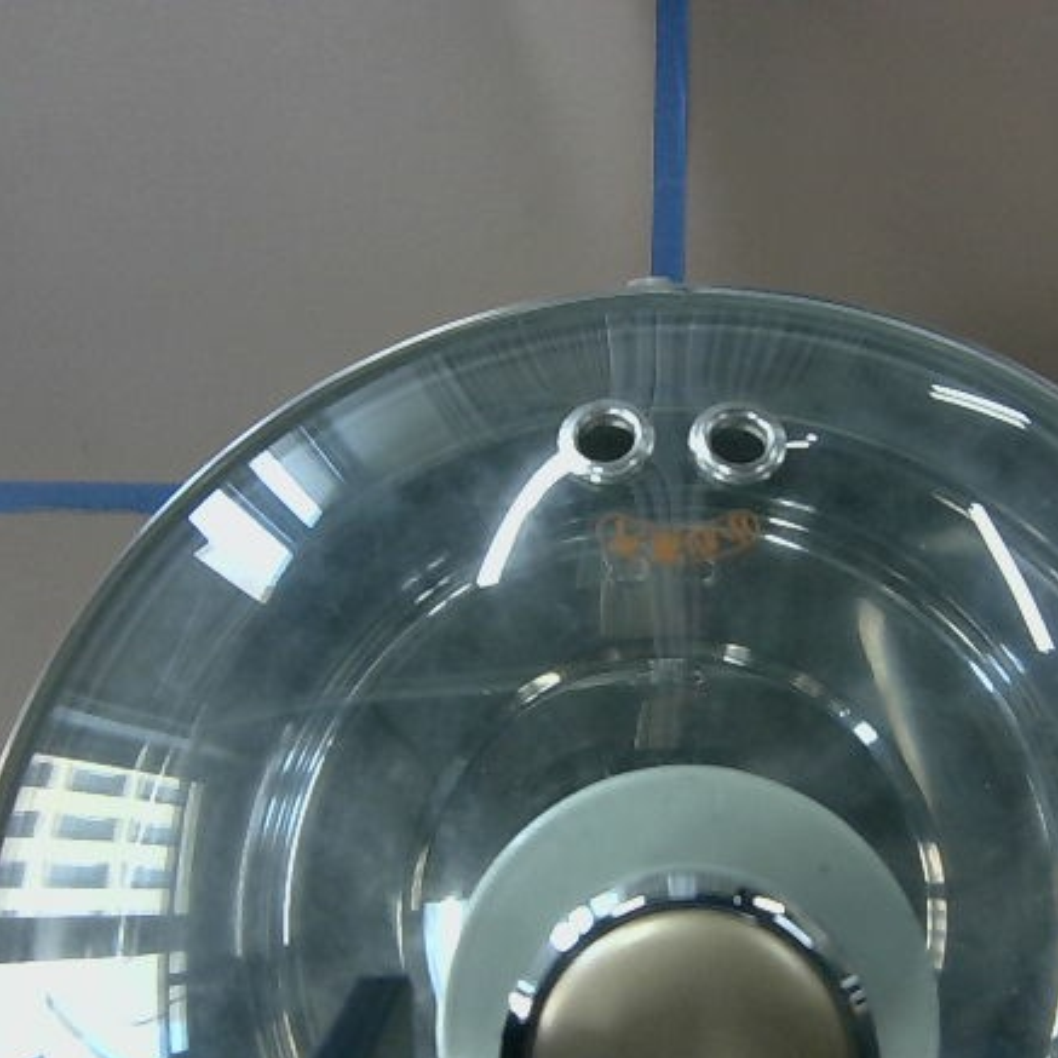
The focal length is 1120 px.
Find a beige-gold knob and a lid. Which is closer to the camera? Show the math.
Beige-gold knob: pixel (693, 1042), depth ≈ 12.8 cm
Lid: pixel (715, 575), depth ≈ 20.3 cm
Compare the depths: 12.8 < 20.3
Answer: beige-gold knob
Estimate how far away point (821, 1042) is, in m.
0.13
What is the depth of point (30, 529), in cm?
33.4
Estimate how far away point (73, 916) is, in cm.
18.7
